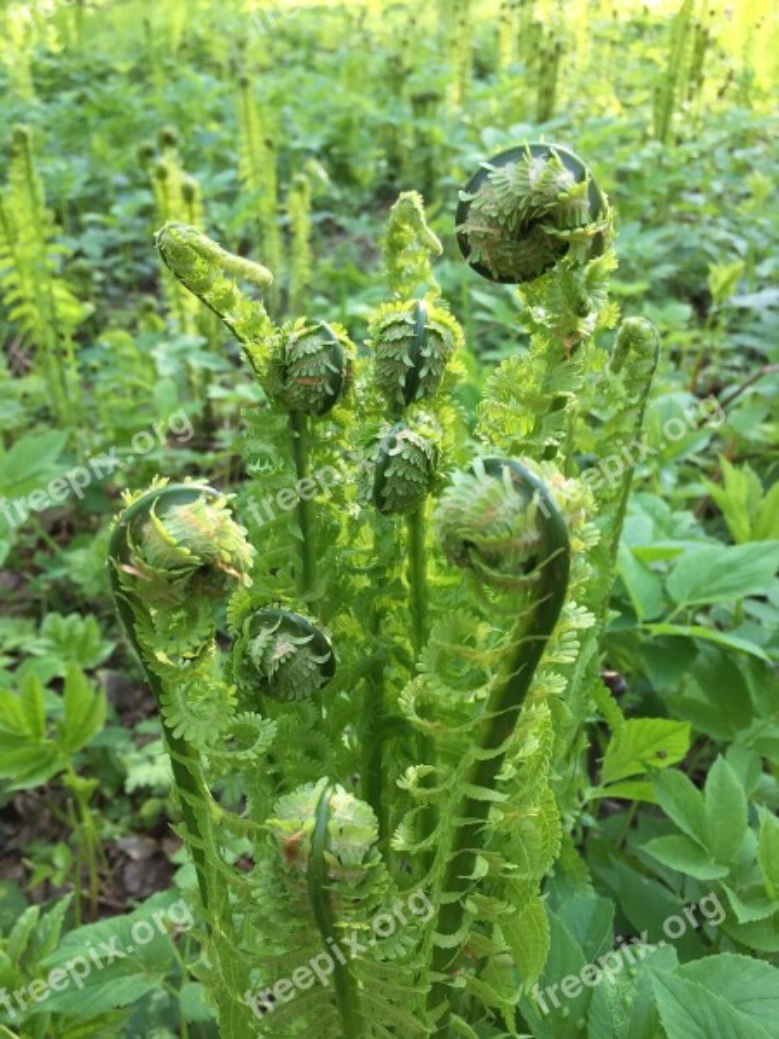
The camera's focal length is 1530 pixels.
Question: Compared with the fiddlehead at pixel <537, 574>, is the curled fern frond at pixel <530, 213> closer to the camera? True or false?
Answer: false

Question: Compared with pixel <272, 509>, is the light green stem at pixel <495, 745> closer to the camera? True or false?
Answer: true

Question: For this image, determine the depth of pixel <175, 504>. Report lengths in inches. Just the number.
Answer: 20.2

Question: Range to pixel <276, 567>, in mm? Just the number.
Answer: 667

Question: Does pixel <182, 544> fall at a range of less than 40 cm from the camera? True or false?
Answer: false

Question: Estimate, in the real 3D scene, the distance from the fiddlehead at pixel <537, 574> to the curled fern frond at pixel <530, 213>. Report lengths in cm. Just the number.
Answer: 14.8

